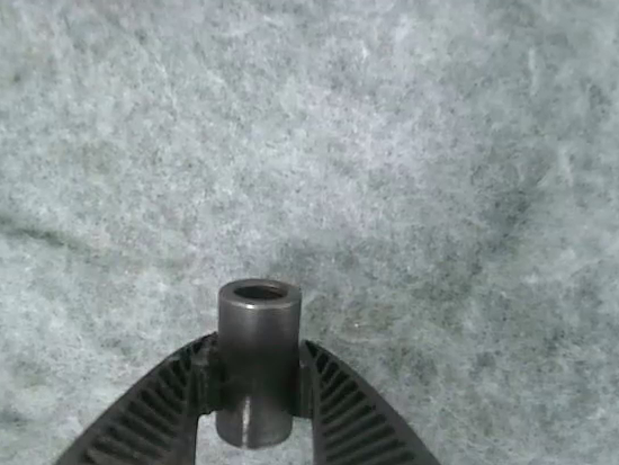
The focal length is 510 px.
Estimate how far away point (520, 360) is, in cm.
14.6
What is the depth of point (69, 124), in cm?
14.4
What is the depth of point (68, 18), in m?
0.143
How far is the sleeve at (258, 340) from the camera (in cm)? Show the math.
Physical size ~ 4.0 cm
Opposite edges: (257, 448), (259, 278)
Size in pixels = sqrt((259 - 257)**2 + (448 - 278)**2) = 170 px
Depth = focal length * physical size / size in pixels = 510 * 4.0 / 170 = 12.0 cm
